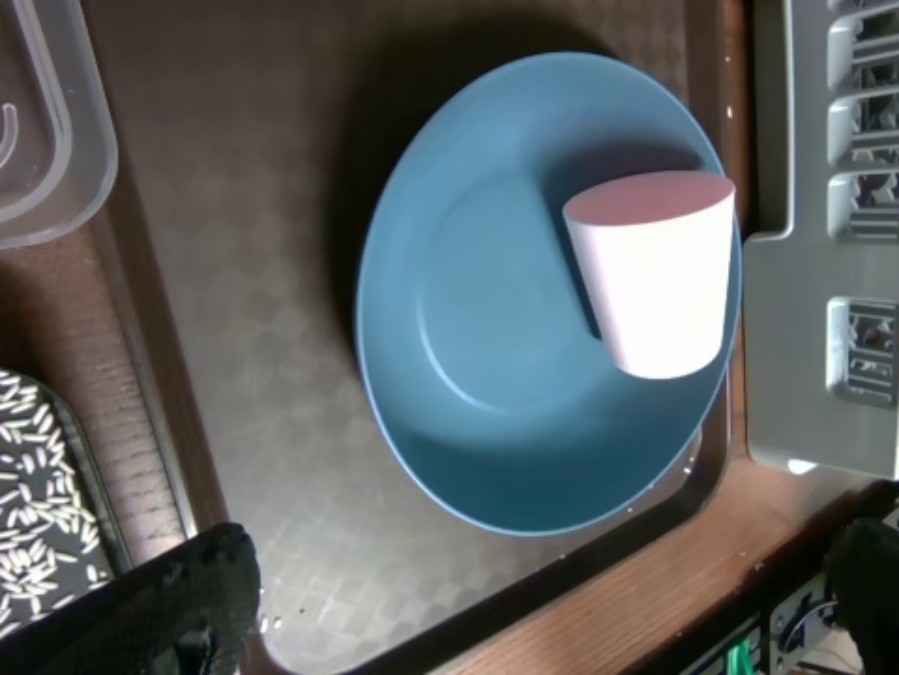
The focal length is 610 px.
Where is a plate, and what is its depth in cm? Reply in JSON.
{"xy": [480, 338], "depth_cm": 28.6}
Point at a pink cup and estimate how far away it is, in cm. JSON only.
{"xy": [658, 272], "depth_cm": 25.7}
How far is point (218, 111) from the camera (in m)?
0.210
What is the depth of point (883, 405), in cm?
34.8
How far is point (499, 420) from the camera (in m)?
0.299
